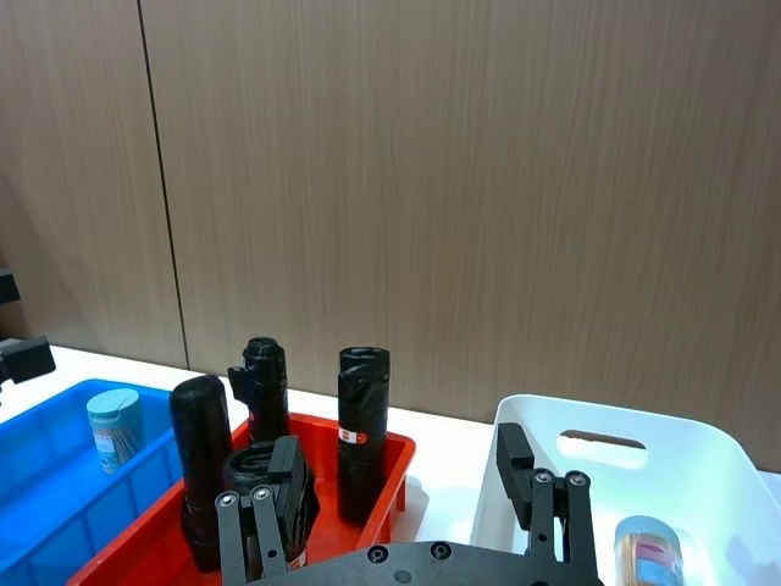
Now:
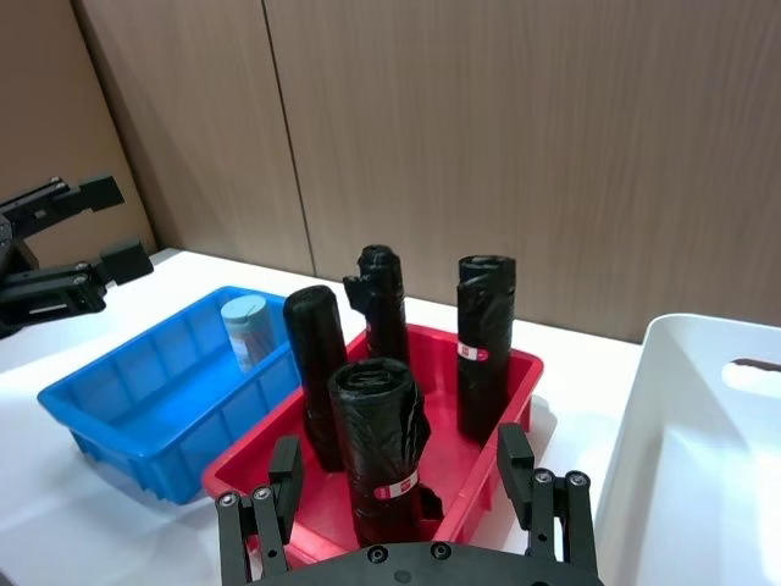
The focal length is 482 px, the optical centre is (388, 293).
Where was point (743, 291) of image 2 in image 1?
[567, 375]
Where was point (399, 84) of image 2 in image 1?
[283, 193]
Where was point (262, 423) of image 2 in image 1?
[137, 522]
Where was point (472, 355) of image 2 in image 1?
[352, 439]
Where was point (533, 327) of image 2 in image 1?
[403, 413]
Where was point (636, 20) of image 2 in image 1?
[475, 163]
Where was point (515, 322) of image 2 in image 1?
[389, 408]
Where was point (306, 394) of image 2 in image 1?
[188, 487]
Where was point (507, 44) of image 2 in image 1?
[377, 170]
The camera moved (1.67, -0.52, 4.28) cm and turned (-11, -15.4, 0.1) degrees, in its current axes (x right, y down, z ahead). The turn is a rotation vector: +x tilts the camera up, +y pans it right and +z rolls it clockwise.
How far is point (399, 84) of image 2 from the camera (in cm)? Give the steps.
Match in image 1: (283, 193)
Lens distortion: small
Without the rotation = (283, 193) rotated by (11, 15.4, -0.1) degrees = (412, 94)
Shift in x = 412 − 399 = 13 px
Pixels from centre = 412 − 388 = 24 px
Depth = (focal length × move right − pixels from centre × move ahead) ÷ shift = (482 × 1.67 − 24 × 4.28) ÷ 13 = (804.94 − 102.72) ÷ 13 = 702.22 ÷ 13 = 54.0 cm
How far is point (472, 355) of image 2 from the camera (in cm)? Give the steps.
Match in image 1: (352, 439)
Lens distortion: small
Without the rotation = (352, 439) rotated by (11, 15.4, -0.1) degrees = (482, 343)
Shift in y = 343 − 355 = -12 px
Pixels from centre = 343 − 293 = 50 px
Depth = (focal length × move down − pixels from centre × move ahead) ÷ shift = (482 × (-0.52) − 50 × 4.28) ÷ (-12) = (-250.64 − 214) ÷ (-12) = -464.64 ÷ (-12) = 38.7 cm
